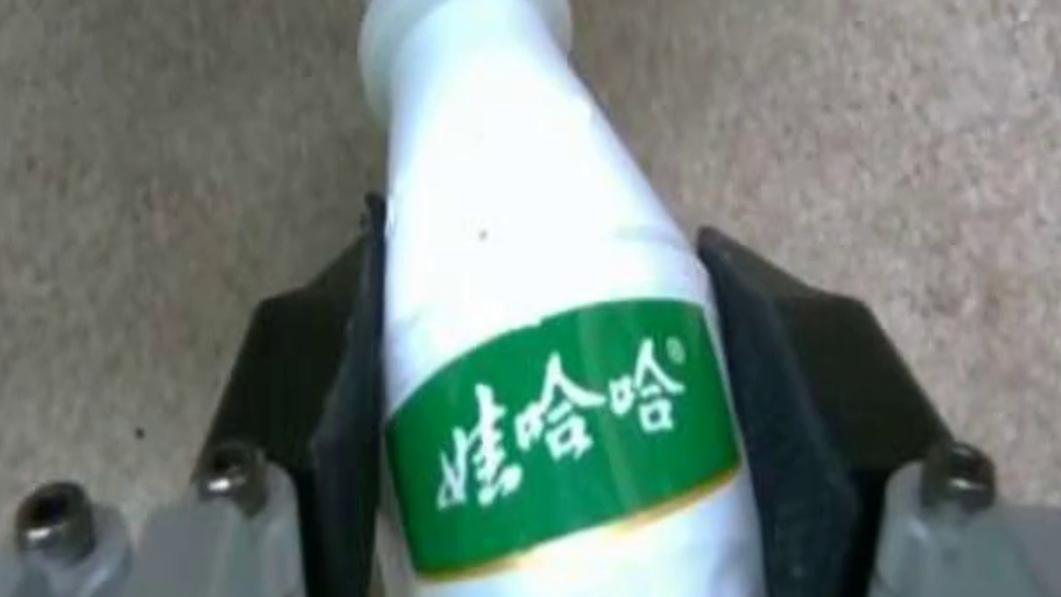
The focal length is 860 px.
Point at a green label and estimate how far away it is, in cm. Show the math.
Pixel: (580, 422)
Edges: (396, 478), (719, 379)
Size in the image = √((719 − 396)² + (478 − 379)²) = 338 px
Real size ≈ 4.0 cm
Depth = focal length × real size ÷ size in the image = 860 × 4.0 ÷ 338 = 10.2 cm
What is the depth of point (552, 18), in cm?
13.3
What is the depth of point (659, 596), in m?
0.091
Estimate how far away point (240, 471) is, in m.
0.081
